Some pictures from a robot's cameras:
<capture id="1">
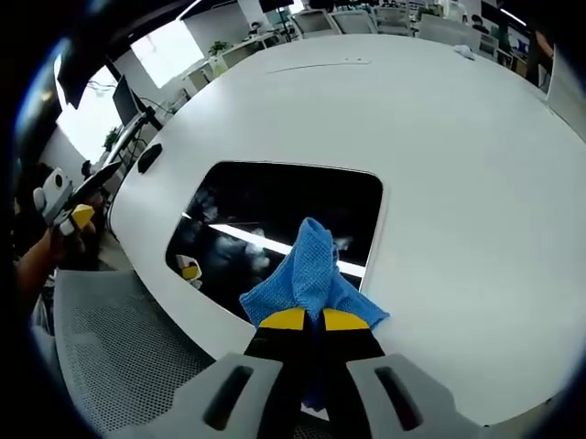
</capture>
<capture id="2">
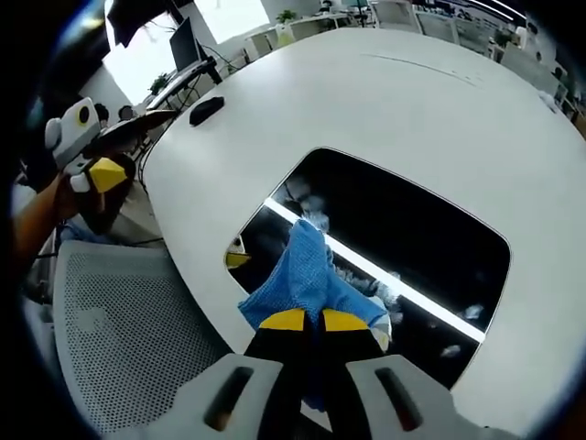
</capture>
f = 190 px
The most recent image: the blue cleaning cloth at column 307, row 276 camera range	10.2 cm
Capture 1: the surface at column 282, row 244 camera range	16.0 cm
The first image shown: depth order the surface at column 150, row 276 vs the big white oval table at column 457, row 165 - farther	the surface at column 150, row 276
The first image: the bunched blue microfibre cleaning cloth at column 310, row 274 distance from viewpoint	10.2 cm
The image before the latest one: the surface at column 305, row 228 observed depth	11.2 cm
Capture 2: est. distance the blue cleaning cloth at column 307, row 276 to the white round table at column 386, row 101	26.7 cm
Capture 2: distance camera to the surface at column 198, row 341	15.2 cm
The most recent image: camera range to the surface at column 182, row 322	15.8 cm
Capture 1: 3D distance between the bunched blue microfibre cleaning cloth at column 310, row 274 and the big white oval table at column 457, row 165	19.0 cm
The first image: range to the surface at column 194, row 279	17.2 cm
